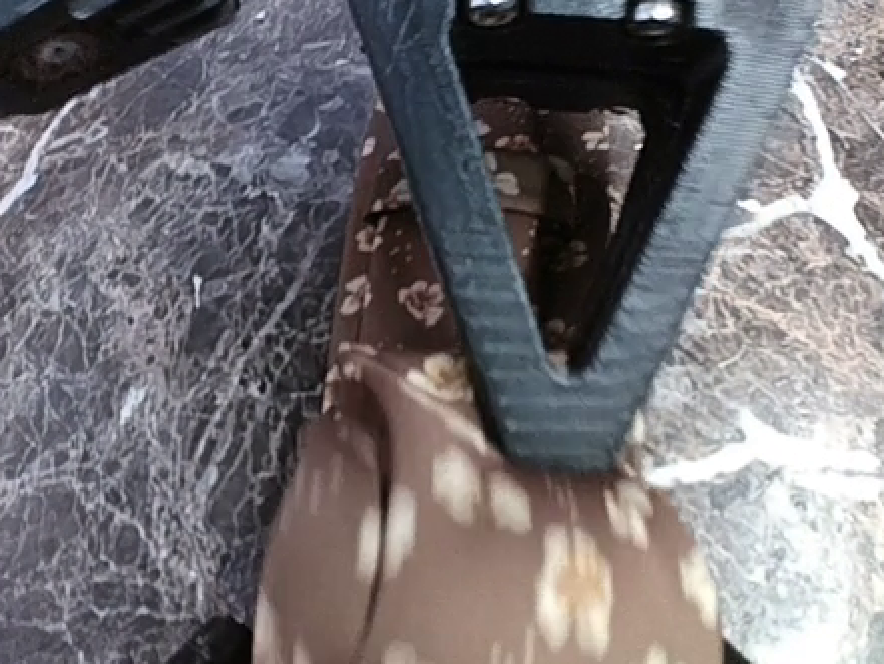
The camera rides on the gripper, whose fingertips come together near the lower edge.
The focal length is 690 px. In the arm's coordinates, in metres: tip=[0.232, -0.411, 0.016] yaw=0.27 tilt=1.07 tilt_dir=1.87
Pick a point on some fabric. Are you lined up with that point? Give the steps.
Fabric: pixel (464, 602)
Where the gripper would land if lowered vertically: (452, 649)
Gap right in the image: about 0.003 m
Gap up in the image: about 0.001 m
Image right, in the arm's axes = (cos(yaw), sin(yaw)) = (cos(0.27), sin(0.27)) = (0.964, 0.267)
Image up, in the arm's axes = (-sin(yaw), cos(yaw)) = (-0.267, 0.964)
Move = gap right * image right + gap up * image up = 0.003 * (0.964, 0.267) + 0.001 * (-0.267, 0.964) = (0.003, 0.002) m
Goal = tip + move = (0.232, -0.411) + (0.003, 0.002) = (0.235, -0.409) m
Distance to move = sqrt(0.003^2 + 0.002^2) = 0.004 m
Lined up (within 0.02 m)? 0.004 < 0.02, so yes
